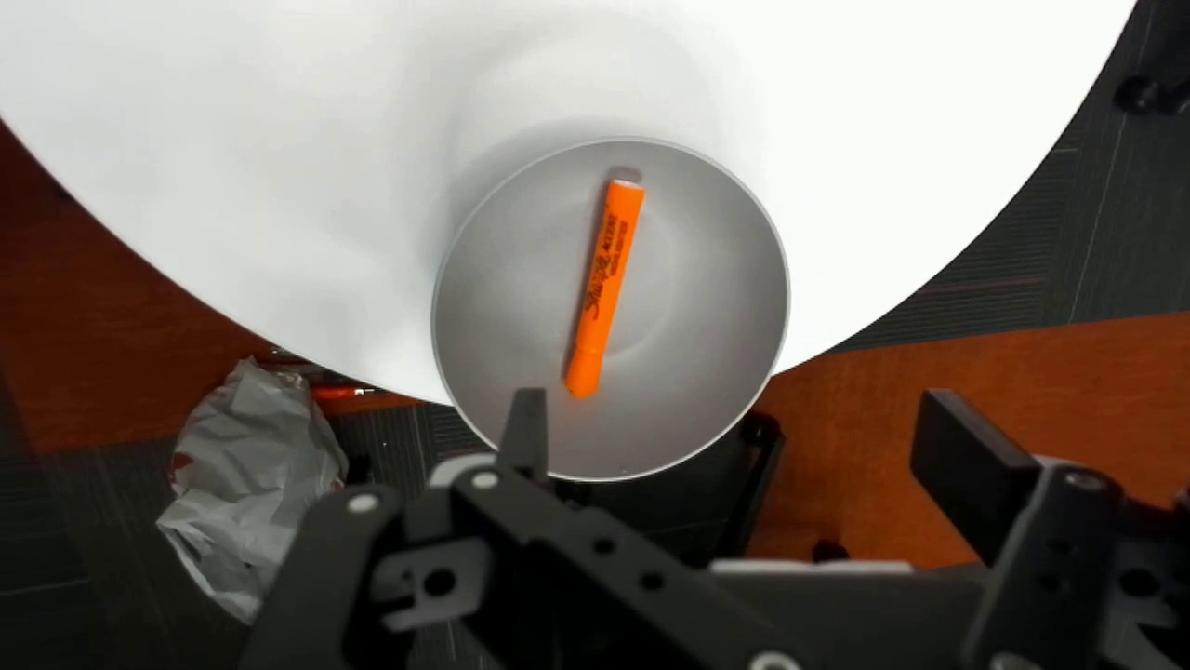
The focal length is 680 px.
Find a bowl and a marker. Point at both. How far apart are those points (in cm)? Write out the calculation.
Bowl: at (724, 306), depth ~ 37.4 cm
Marker: at (602, 288), depth ~ 35.4 cm
Offset in the image plane ~ 6.7 cm
Depth offset = 37.4 - 35.4 = 2.0 cm
Straight-line distance = sqrt(offset in the image plane**2 + depth offset**2) = sqrt(6.7**2 + 2.0**2) = 7.0 cm
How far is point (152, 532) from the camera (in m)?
1.206
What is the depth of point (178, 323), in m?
1.076
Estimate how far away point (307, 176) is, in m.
0.328
